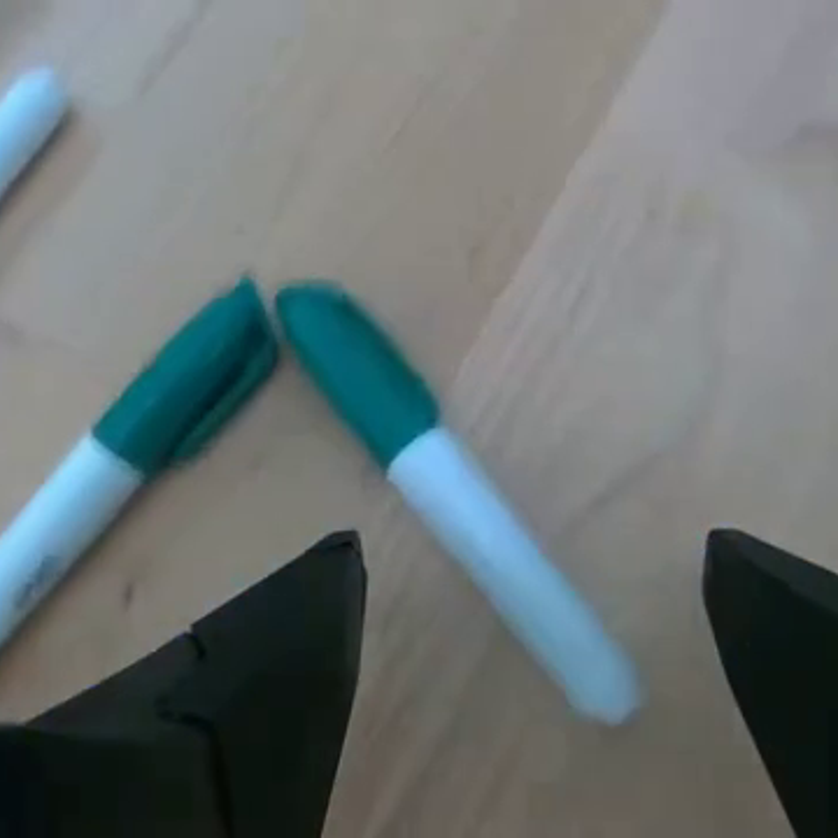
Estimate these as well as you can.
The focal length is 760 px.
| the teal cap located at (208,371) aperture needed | 1.6 cm |
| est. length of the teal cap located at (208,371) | 3.6 cm |
